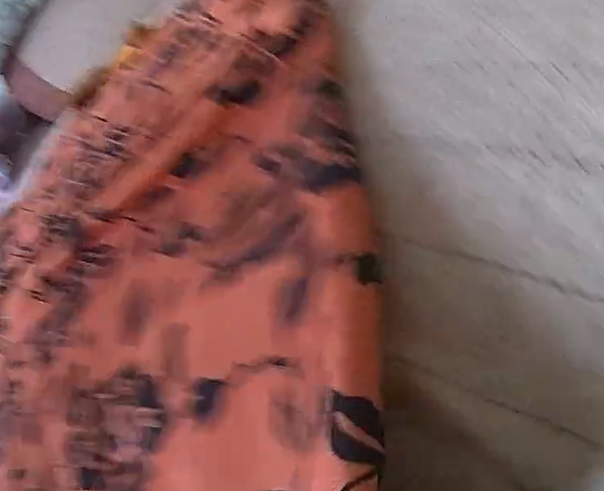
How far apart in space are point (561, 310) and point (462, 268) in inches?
1.33

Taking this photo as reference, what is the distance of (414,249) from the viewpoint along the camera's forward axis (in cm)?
16.1

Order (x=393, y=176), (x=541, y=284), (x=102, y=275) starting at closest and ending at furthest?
(x=541, y=284) → (x=393, y=176) → (x=102, y=275)

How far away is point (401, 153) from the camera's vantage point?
0.605 feet

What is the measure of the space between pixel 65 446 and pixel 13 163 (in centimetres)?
68.0

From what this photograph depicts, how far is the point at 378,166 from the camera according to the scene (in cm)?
18.8

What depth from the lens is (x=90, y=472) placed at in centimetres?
20.8

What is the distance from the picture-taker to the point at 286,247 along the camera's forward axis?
0.177 meters

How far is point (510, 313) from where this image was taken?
131mm

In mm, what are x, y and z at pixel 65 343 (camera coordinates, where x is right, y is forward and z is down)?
(-139, 278, 50)

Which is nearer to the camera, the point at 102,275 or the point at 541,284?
the point at 541,284

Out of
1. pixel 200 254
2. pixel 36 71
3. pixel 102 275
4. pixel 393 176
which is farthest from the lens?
pixel 36 71

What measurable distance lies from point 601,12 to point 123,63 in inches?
15.83

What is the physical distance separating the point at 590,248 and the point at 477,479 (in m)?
0.070

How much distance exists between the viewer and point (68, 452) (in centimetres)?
22.8

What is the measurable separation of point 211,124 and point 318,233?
120 millimetres

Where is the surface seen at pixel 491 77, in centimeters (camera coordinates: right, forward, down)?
(6.6, 17.5, -6.5)

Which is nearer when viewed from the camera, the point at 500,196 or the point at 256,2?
the point at 500,196

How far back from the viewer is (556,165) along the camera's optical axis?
0.142m

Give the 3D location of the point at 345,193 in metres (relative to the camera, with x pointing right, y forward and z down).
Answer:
(0.014, 0.168, -0.017)

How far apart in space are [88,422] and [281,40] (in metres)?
0.211

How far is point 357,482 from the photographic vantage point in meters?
0.103

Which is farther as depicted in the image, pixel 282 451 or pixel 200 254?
pixel 200 254
